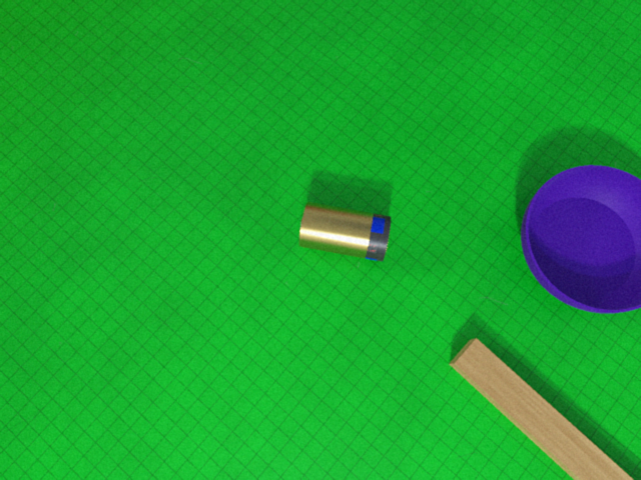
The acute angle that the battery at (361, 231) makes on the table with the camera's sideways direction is 11°.
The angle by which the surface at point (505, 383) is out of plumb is 90°.
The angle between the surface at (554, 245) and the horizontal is 0°.
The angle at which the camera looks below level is 75°.
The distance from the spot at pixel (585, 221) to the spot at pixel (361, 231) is 170 mm.
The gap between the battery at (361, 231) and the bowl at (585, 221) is 91 mm.
